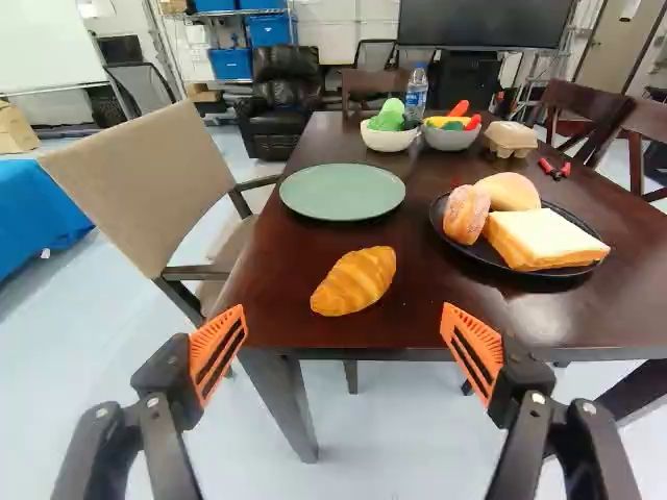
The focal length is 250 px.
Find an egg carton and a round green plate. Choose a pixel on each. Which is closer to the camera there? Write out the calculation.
Egg carton: pixel (511, 140), depth ≈ 65.3 cm
Round green plate: pixel (343, 192), depth ≈ 51.9 cm
Depths: 51.9 < 65.3
Closer: round green plate
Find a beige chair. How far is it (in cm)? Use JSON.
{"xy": [155, 177], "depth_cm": 54.5}
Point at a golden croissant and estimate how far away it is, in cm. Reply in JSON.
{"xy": [355, 282], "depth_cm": 28.6}
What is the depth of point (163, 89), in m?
1.918
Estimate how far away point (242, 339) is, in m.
0.181
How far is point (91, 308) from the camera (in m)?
1.219
